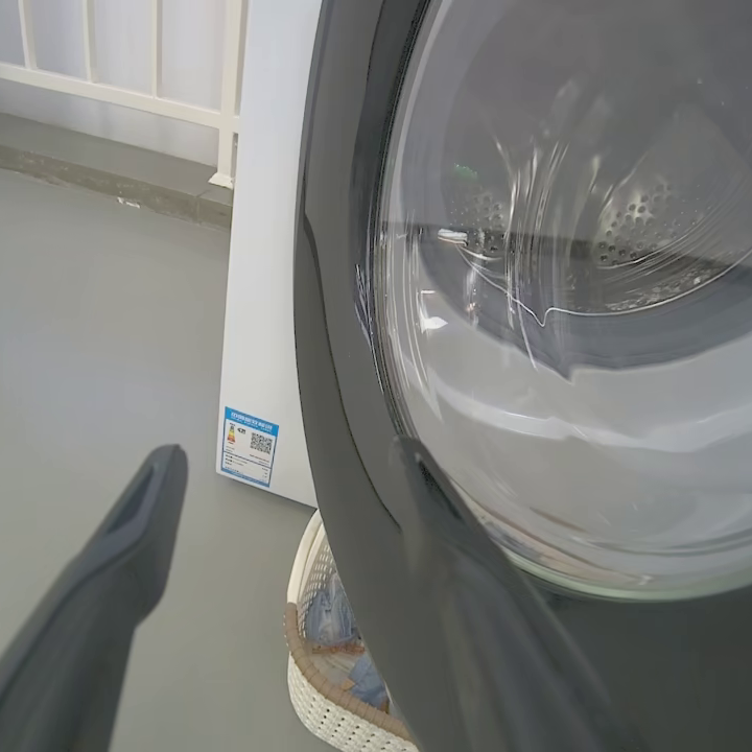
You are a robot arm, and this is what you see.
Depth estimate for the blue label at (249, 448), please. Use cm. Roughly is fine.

57 cm

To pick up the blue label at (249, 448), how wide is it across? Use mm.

63 mm

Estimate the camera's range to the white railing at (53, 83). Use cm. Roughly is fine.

116 cm

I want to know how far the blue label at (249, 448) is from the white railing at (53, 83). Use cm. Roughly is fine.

108 cm

